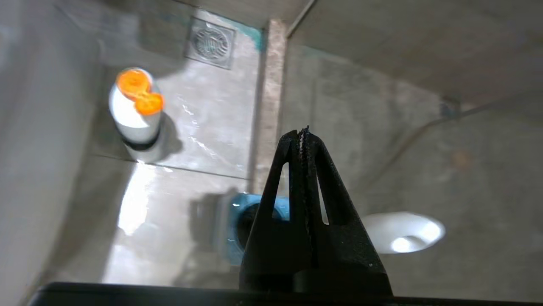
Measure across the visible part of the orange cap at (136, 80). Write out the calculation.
Real size ~ 3.2 cm
Edge pixels: (119, 89), (147, 75)
Apparent size = sqrt((147 - 119)**2 + (89 - 75)**2) = 31 px
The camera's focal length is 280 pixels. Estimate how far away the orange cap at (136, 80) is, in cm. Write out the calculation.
Depth = focal length * real size / apparent size = 280 * 3.2 / 31 = 28.9 cm
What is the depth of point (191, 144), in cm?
56.5
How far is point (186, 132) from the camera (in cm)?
56.6
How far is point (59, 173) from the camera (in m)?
0.427
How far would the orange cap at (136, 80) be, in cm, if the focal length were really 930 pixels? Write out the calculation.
Depth = focal length * real size / apparent size = 930 * 3.2 / 31 = 96.0 cm
